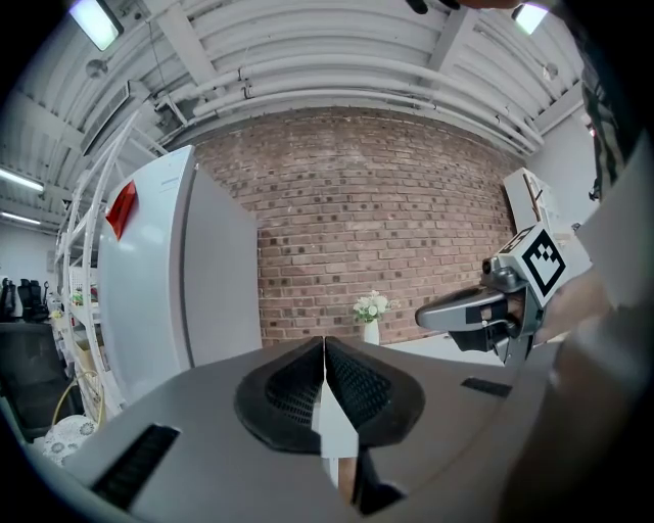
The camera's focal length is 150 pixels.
How far back from the lens is the brick wall at pixel (388, 216)? Report lengths in meters.
=> 0.890 meters
Which one's further back, the spot at (203, 272) or the spot at (316, 183)?
=> the spot at (316, 183)
Estimate the distance between the camera and the spot at (419, 288). Report lengths in meters.
=> 0.852 meters
Range to the spot at (418, 278)? Report lengths in meters.
=> 0.857 meters
depth from camera for the spot at (360, 127)
Report lengths in meters.
=> 0.957 meters
How far away from the viewer does the spot at (263, 167) sit? Report lengths in meters.
=> 0.928 meters
What is the distance between the camera and the spot at (347, 266)? Report lengths in meters.
=> 0.864 meters
What's the as-the-crow-flies distance from the spot at (360, 127) to the brick wall at pixel (388, 216)? Report lengths in meters.
=> 0.784 meters
